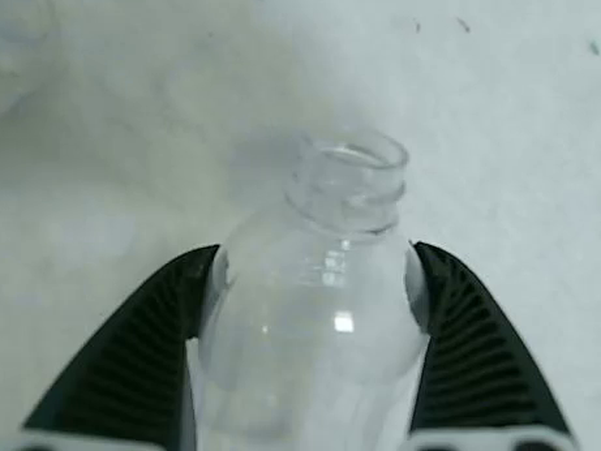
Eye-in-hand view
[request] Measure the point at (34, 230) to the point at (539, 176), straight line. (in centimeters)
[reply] About 11.9 cm apart.
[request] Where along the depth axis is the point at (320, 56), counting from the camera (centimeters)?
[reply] Maybe 12.3 cm.
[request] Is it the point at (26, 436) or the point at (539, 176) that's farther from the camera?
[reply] The point at (539, 176).
